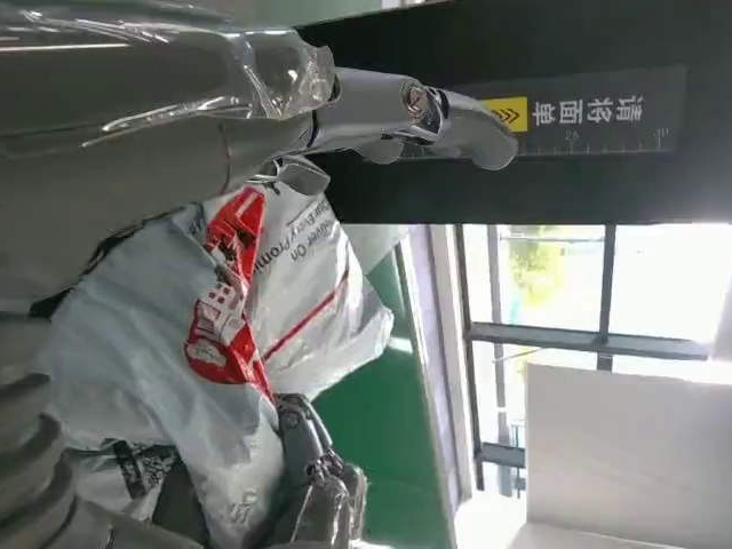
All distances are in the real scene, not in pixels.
How far from pixel <462, 208> is pixel <667, 152>? Tell me briefly.
Around 5.4 inches, point to point.

Give me the range from the camera to pixel <667, 152>. Tell me briefly.
About 11.4 inches.

what is distance between pixel <470, 206> and pixel <649, 487>
Tell me briefly.
90.5 inches or so.

I'd like the distance from the camera to pixel <540, 326>. Tell me briefly.
Close to 97.5 inches.

what is distance between pixel <575, 183> and pixel <474, 333>
Tell me briefly.
92.8 inches or so.

Camera-to-pixel <470, 206> range? Answer in a sentence.
That's 14.2 inches.

What's the depth to pixel <474, 333>? Answer in a sentence.
It's about 102.6 inches away.

